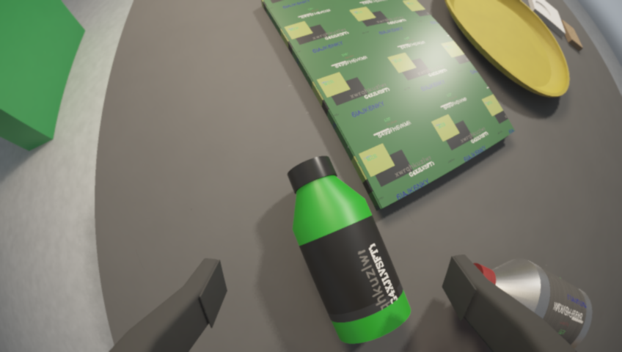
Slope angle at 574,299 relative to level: 28 deg
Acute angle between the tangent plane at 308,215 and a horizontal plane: 43 deg
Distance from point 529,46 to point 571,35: 20.1cm
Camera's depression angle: 75 deg
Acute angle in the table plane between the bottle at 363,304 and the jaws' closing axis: 67 deg
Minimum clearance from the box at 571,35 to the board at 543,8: 0.6cm
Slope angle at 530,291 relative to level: 38 deg
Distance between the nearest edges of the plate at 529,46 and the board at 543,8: 5.5cm
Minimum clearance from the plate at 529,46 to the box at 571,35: 11.8cm
